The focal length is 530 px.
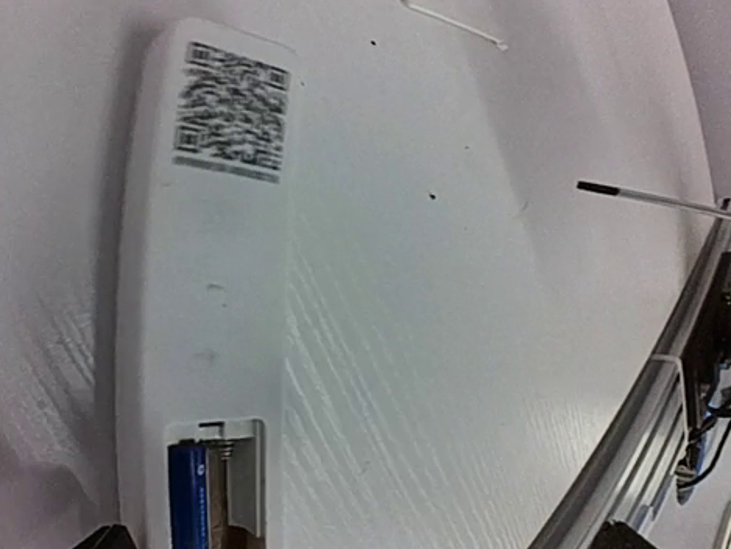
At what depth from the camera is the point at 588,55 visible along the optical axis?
0.899 feet

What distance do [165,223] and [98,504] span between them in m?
0.068

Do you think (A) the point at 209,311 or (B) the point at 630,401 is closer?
(A) the point at 209,311

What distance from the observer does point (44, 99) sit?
10.1 cm

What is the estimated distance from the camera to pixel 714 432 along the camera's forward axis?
420 millimetres

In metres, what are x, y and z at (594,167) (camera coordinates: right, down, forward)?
(0.125, -0.059, 0.268)

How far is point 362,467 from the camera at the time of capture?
0.158 m

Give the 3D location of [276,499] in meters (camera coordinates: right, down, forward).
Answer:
(-0.021, 0.053, 0.117)

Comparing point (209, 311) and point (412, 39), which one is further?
point (412, 39)

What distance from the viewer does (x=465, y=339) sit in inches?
7.53

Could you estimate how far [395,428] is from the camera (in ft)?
0.550

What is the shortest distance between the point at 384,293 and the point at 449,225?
1.55 inches

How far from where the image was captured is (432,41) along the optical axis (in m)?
0.184

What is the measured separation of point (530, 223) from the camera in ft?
0.730

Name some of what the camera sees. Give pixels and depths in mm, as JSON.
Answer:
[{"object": "white remote control", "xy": [198, 317], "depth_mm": 106}]

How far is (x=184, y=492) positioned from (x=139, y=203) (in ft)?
0.200

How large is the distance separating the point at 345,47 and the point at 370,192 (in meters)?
0.047
